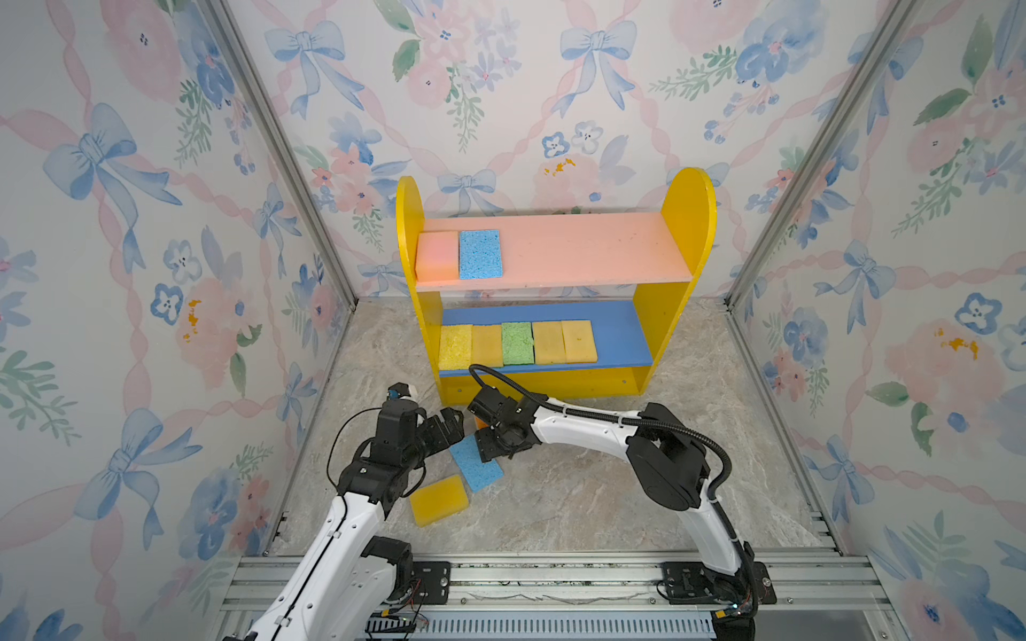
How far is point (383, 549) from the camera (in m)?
0.66
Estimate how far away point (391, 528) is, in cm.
82.0
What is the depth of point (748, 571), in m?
0.63
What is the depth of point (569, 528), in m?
0.82
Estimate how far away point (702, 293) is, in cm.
126.1
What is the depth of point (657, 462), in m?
0.52
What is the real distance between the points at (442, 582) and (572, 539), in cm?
26.5
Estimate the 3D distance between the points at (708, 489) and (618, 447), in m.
0.14
